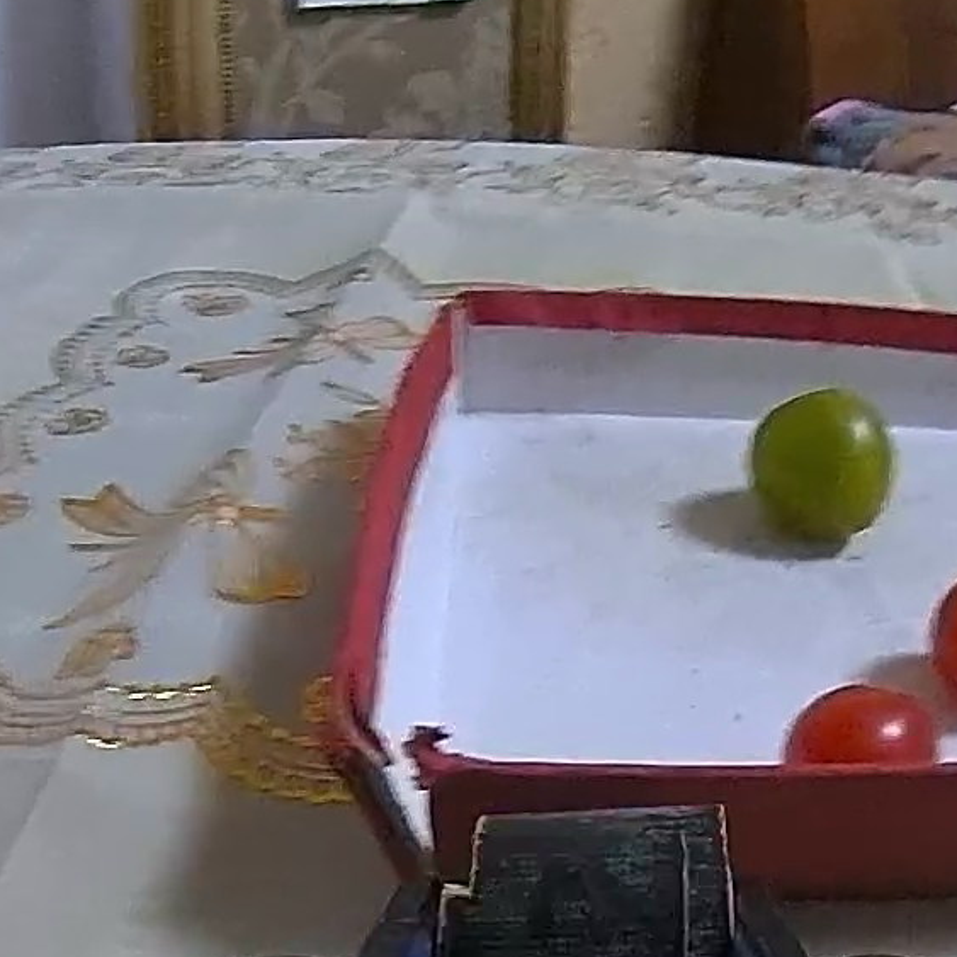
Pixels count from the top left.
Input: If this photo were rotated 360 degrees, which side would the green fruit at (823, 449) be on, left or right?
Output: Right.
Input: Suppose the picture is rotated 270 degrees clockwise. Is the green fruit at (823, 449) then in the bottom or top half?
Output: Top.
